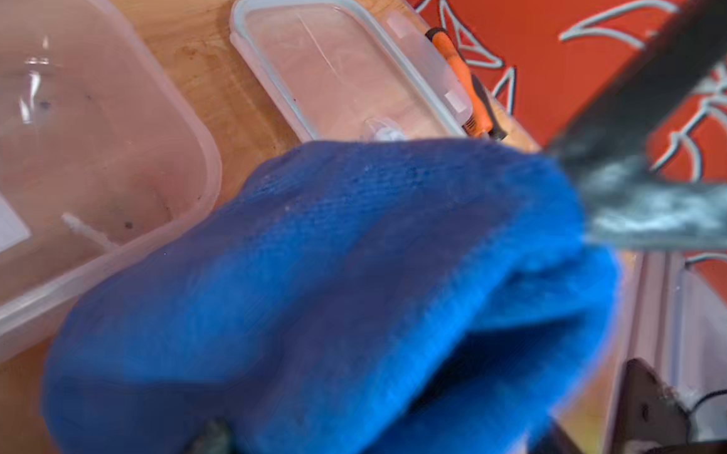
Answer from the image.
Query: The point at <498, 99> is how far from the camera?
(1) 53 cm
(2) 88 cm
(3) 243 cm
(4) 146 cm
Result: (1)
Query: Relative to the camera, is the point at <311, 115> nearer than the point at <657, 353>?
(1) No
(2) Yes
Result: (2)
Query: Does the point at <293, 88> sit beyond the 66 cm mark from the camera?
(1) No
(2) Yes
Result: (1)
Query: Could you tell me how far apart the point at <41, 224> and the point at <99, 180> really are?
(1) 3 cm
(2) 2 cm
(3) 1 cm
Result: (1)
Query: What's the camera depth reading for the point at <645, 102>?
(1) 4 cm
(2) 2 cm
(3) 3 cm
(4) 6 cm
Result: (4)
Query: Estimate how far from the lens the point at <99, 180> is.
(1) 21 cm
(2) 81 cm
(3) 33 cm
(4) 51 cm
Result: (1)
